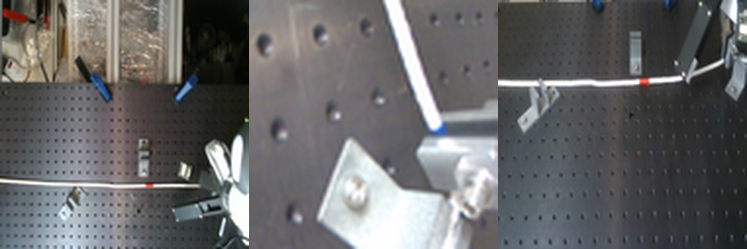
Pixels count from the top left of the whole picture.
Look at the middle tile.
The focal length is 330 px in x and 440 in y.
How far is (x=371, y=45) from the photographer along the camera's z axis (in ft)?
0.48

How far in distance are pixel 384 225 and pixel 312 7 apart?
0.08m

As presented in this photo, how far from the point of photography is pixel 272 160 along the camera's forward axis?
0.380 feet

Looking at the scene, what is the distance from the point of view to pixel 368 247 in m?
0.14

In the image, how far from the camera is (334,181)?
130mm

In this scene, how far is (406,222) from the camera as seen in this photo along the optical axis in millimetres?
140

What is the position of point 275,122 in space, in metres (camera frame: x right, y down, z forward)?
(-0.037, -0.001, 0.121)

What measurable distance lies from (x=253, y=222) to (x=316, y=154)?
3.2 centimetres

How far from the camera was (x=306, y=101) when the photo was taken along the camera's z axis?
126 millimetres

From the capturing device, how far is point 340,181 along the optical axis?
131 millimetres

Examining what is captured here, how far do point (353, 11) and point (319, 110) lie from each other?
0.125 feet

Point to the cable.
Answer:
[406, 45]

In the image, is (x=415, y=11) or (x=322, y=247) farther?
(x=415, y=11)

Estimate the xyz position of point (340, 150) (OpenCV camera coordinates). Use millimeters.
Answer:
(-14, 8, 135)

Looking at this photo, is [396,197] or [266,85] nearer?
[266,85]

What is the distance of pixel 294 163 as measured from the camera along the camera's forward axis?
12.1cm

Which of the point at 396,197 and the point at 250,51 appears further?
the point at 396,197

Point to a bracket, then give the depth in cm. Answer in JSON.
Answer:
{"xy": [387, 219], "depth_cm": 14.6}
